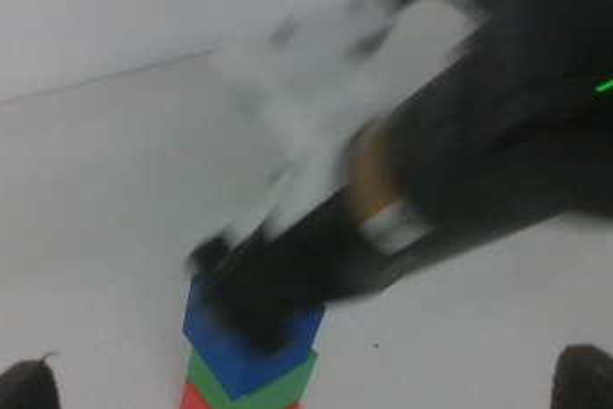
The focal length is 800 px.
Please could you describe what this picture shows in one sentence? A blurry dark robot arm reaches across a pale surface to a blue piece sitting above green and red ones, with dark gripper tips at the lower corners.
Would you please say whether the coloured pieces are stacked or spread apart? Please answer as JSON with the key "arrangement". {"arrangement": "stacked"}
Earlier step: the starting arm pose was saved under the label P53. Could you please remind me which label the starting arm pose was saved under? It was saved as P53.
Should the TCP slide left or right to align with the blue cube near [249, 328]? left
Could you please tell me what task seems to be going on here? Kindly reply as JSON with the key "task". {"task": "stacking coloured blocks with a robot arm"}
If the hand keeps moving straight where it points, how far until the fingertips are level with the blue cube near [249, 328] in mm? 219
